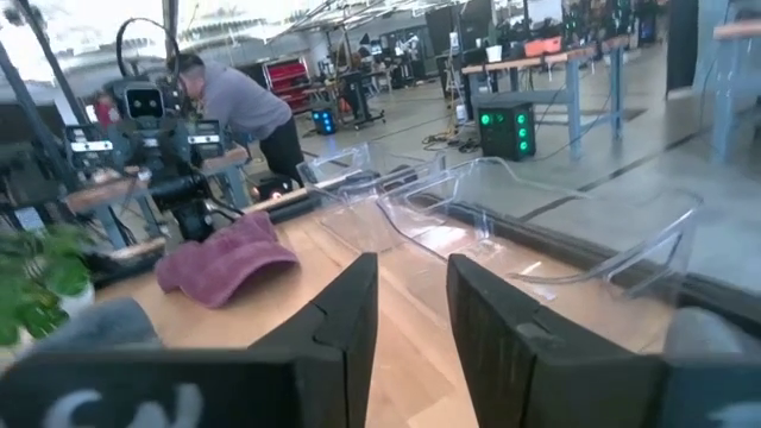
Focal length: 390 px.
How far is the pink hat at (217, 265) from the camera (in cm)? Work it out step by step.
True size ≈ 15.1 cm
Edges: (179, 288), (273, 233)
Apparent size = √((273 - 179)² + (288 - 233)²) = 109 px
Depth = focal length × true size / apparent size = 390 × 15.1 / 109 = 54.0 cm
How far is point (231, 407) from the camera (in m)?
0.036
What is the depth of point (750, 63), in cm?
233.6
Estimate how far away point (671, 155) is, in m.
2.766
